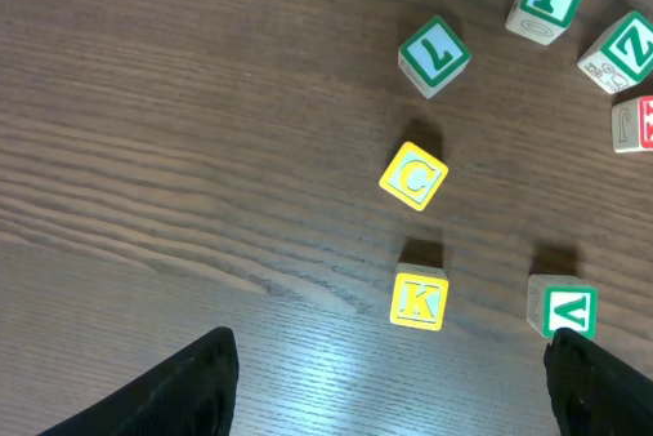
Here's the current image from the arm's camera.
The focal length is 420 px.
1. How far must I translate sideways so my jaws align with the block @ <630, 49>?
A. 135 millimetres right B. 135 millimetres left
A
2. How far must I translate sideways so my jaws align with the yellow cube @ <412, 178>?
14 millimetres right
3. How far must I push the gripper forward so the fingertips line up with the yellow cube @ <412, 178>?
A. 634 millimetres B. 147 millimetres C. 305 millimetres
B
